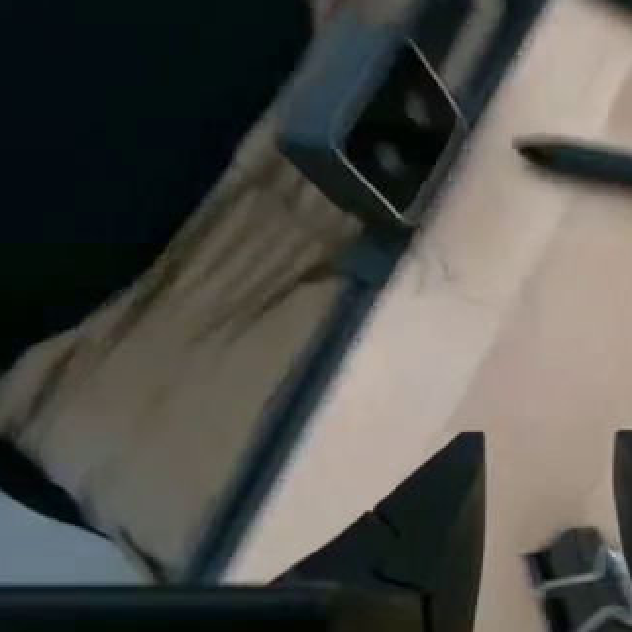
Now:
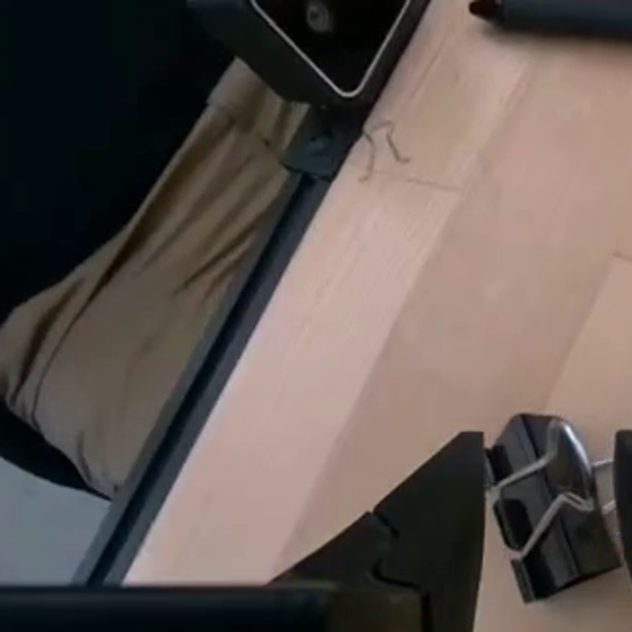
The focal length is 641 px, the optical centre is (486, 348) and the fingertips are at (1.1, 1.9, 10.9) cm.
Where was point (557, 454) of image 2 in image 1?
[604, 575]
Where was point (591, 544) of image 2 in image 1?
out of view
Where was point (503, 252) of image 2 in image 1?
[544, 371]
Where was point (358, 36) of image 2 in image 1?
[416, 168]
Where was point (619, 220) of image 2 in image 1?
out of view
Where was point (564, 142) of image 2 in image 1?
[599, 275]
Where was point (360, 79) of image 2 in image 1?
[412, 200]
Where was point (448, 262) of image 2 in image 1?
[494, 376]
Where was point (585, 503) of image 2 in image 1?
[628, 614]
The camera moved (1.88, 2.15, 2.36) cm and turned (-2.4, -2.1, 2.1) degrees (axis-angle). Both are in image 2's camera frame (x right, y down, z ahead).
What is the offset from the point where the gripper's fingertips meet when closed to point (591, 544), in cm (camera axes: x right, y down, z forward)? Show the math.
Match in image 1: out of view, so can't triangulate
Estimated depth ≈ 12.1 cm
Right of the camera = (x - centre x) × depth / focal length = (591 - 486) × 12.1 / 641 = 2.0 cm
Down from the camera = (y - centre y) × depth / focal length = (544 - 348) × 12.1 / 641 = 3.7 cm
Offset = (right, down, depth) - fingertips = (2.0, 3.7, 12.1) - (1.1, 1.9, 10.9) = (0.9, 1.8, 1.2) cm
Would the fingertips close on that exact spot? no
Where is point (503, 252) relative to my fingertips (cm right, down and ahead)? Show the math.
Match in image 1: (544, 371)
Lens distortion: small
With the camera's turn undone = (544, 371) rotated by (2.4, 2.1, -2.1) degrees = (568, 342)
Shift in y = 342 - 252 = 90 px
Pixels from centre = 342 - 348 = -6 px
Depth = (focal length × move down - pixels from centre × move ahead) / shift = (641 × 2.15 - (-6) × 2.36) / 90 = (1378.15 - (-14.16)) / 90 = 1392.31 / 90 = 15.5 cm
Right of the camera = (x - centre x) × depth / focal length = (503 - 486) × 15.5 / 641 = 0.4 cm
Down from the camera = (y - centre y) × depth / focal length = (252 - 348) × 15.5 / 641 = -2.3 cm
Offset = (right, down, depth) - fingertips = (0.4, -2.3, 15.5) - (1.1, 1.9, 10.9) = (-0.7, -4.2, 4.6) cm
Would the fingertips close on that exact spot? no
